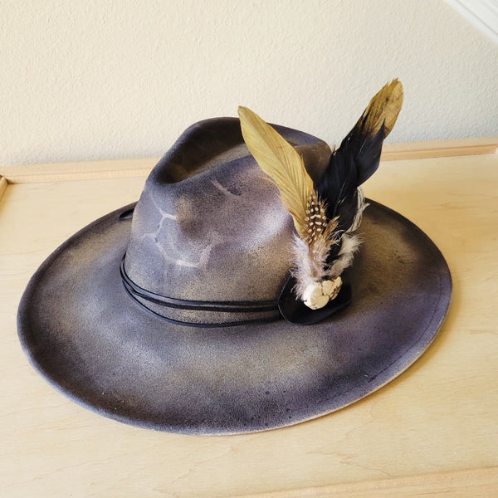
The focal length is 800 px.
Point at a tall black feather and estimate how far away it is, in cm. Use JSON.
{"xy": [358, 159], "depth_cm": 65.4}
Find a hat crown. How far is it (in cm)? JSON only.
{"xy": [214, 222], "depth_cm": 63.2}
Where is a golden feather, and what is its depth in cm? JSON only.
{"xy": [280, 166], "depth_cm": 61.6}
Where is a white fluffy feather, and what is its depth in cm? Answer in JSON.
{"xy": [349, 241], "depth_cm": 67.2}
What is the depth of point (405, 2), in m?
0.873
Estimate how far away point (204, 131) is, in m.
0.717
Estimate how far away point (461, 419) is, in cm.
59.5
